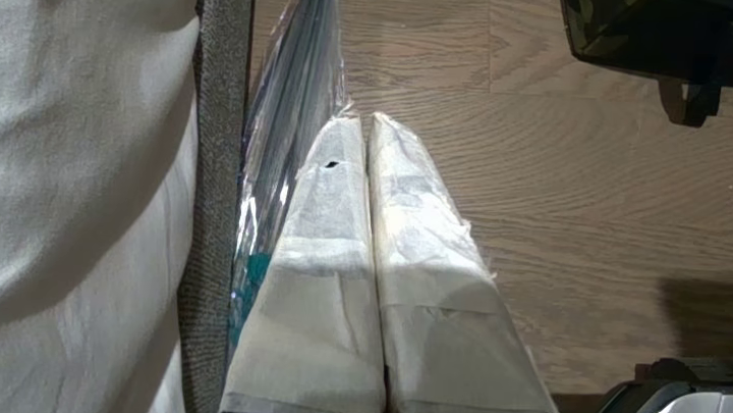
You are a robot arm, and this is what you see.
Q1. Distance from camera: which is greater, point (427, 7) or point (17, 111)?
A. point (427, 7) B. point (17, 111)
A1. A. point (427, 7)

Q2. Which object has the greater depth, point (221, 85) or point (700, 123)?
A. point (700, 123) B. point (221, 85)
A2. A. point (700, 123)

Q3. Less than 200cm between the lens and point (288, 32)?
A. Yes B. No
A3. A. Yes

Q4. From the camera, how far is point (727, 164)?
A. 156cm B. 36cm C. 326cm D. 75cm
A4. D. 75cm

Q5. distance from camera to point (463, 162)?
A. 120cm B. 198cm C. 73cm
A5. C. 73cm

